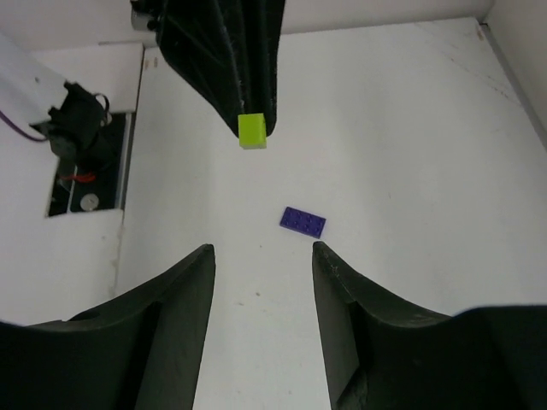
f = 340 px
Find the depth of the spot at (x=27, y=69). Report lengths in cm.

The depth is 40.7 centimetres.

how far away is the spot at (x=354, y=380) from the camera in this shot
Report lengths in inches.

The depth is 2.8 inches.

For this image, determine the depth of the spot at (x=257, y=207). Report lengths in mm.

Depth: 532 millimetres.

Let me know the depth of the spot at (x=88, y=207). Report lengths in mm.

541 millimetres, roughly.

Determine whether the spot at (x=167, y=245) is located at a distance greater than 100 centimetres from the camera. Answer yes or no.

no

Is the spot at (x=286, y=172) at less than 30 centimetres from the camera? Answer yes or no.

no

